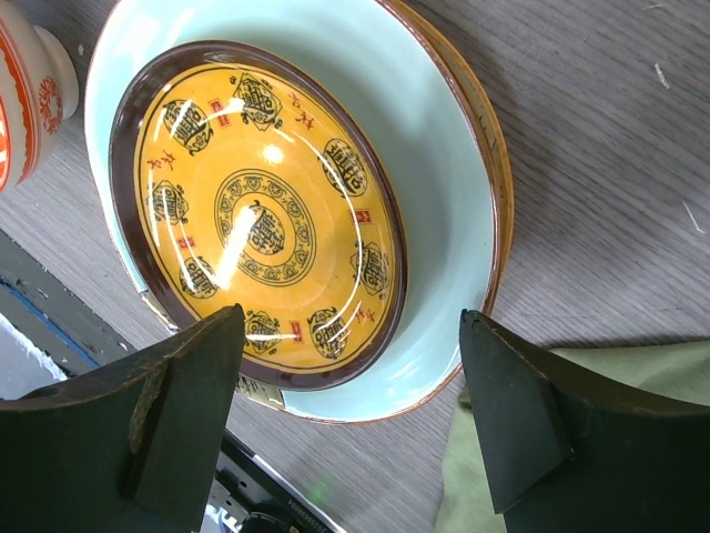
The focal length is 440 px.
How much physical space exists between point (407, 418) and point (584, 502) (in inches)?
6.74

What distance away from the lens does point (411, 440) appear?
0.242m

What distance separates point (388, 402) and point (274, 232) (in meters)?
0.088

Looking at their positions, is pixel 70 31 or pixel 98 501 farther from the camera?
pixel 70 31

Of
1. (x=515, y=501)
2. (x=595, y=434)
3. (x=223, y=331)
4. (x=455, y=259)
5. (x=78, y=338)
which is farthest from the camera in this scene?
(x=78, y=338)

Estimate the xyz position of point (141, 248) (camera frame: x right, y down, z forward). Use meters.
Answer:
(-0.109, -0.009, 0.219)

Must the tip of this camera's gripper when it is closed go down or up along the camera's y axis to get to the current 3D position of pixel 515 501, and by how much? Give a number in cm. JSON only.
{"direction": "down", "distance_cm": 3.5}

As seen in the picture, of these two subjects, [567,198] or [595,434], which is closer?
[595,434]

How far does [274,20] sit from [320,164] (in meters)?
0.050

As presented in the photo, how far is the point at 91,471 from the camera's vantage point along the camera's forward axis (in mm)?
65

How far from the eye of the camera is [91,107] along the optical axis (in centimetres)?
19.1

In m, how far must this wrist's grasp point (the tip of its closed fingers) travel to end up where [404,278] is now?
0.024

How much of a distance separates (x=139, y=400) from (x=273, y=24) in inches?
5.03

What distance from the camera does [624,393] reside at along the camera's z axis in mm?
77

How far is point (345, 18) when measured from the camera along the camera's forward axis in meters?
0.134

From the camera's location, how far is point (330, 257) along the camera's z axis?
0.588 ft

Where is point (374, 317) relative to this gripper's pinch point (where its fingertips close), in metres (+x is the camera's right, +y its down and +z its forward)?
(0.010, 0.002, 0.024)

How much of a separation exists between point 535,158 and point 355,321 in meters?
0.093

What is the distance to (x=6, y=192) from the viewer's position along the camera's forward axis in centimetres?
32.0

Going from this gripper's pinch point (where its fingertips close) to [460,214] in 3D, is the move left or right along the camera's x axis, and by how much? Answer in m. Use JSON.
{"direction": "right", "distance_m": 0.037}

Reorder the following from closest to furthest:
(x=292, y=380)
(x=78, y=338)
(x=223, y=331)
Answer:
(x=223, y=331), (x=292, y=380), (x=78, y=338)

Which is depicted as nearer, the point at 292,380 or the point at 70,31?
the point at 292,380

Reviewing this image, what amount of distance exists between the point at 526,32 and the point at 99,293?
321 millimetres

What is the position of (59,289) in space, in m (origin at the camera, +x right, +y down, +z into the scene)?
(-0.238, 0.019, 0.345)

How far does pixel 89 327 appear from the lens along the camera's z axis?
349 mm

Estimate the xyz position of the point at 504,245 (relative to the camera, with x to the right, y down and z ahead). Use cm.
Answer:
(4.9, -0.7, 14.3)

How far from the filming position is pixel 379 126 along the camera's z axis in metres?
0.141
